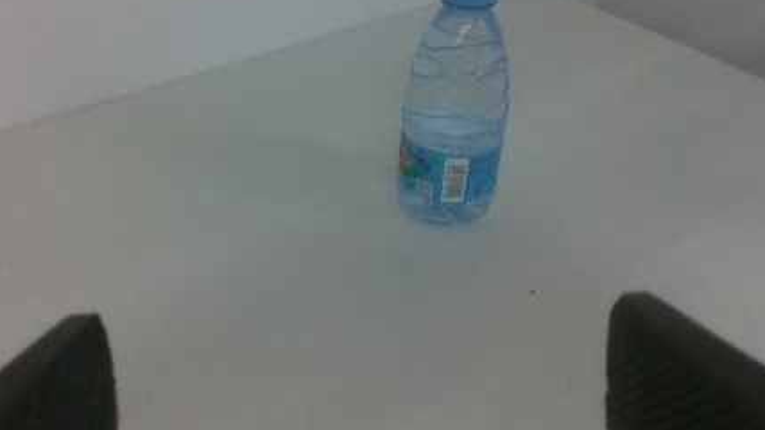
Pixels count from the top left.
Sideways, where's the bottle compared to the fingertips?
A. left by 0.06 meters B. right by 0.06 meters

B.

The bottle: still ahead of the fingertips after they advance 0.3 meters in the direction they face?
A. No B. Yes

B.

